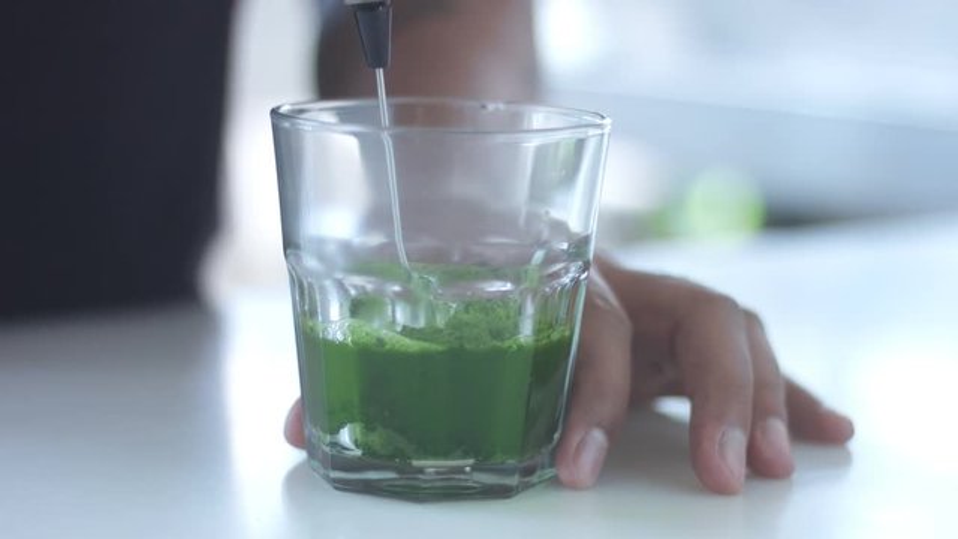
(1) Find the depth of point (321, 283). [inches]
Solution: around 21.3 in
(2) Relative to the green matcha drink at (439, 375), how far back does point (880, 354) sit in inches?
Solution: around 7.4 in
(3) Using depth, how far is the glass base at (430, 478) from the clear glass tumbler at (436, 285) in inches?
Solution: around 1.9 in
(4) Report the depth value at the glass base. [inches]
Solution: around 21.0 in
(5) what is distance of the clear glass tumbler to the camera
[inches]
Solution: around 20.9 in
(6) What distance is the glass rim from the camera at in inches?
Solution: around 22.2 in
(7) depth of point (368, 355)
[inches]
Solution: around 20.8 in
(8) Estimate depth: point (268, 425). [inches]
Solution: around 23.7 in
